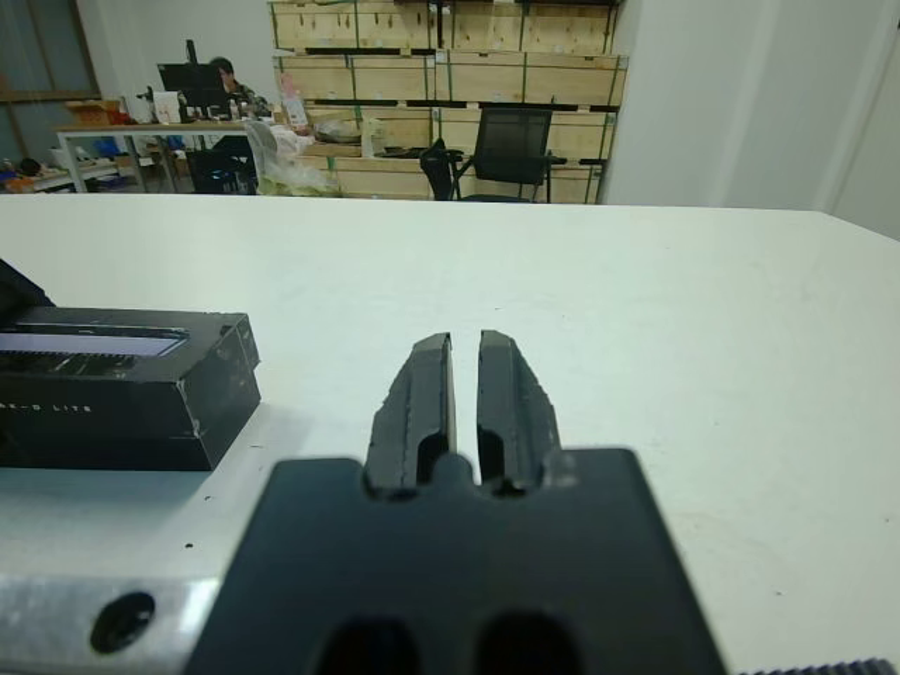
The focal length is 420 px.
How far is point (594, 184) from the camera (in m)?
2.583
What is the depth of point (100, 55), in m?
3.764
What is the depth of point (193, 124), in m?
3.025
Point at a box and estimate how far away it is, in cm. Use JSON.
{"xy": [127, 400], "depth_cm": 14.8}
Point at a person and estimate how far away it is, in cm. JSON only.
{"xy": [222, 76], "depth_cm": 353.7}
